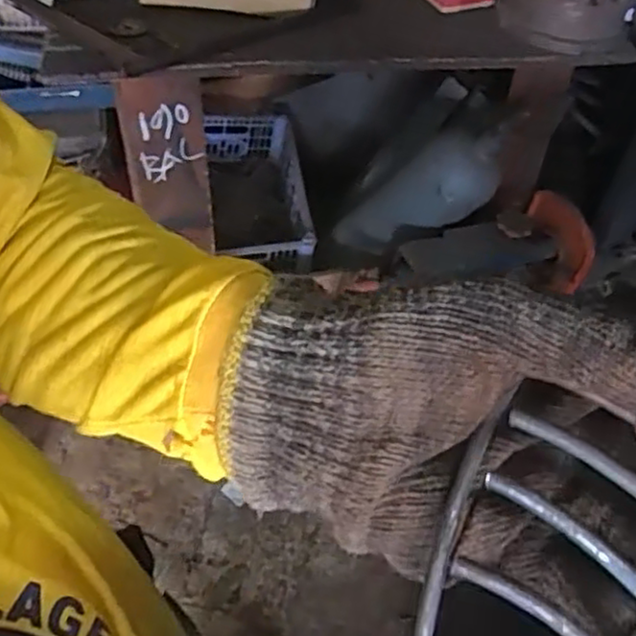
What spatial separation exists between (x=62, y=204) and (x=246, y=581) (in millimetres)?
1103

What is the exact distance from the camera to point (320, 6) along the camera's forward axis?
1.061 m

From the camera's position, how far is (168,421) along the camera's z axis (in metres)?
0.250

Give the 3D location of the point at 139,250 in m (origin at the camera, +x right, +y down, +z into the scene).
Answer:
(-0.073, -0.028, 0.284)

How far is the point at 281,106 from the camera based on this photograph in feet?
5.941

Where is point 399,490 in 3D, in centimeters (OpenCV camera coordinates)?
(2.5, 5.1, 21.2)

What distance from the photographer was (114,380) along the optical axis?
0.261m

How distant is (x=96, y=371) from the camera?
273 mm

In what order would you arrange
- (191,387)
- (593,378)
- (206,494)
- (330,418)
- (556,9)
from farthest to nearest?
(206,494) > (556,9) > (191,387) > (330,418) > (593,378)

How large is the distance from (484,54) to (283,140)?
72.2 centimetres

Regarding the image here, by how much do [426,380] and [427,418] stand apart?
0.042 ft

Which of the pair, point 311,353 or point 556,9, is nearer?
point 311,353

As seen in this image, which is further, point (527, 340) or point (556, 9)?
point (556, 9)

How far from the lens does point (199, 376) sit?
0.243 m

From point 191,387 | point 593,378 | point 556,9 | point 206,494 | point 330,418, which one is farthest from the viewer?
point 206,494

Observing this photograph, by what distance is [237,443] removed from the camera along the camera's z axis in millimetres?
230

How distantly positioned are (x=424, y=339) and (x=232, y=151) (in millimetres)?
1548

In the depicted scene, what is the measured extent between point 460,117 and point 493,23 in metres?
0.268

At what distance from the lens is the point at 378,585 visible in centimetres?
128.9

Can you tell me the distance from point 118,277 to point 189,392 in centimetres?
6.2

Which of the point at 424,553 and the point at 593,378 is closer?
the point at 593,378

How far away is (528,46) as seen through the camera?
101.6cm

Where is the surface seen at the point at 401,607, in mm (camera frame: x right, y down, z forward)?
(149, 502, 1275)
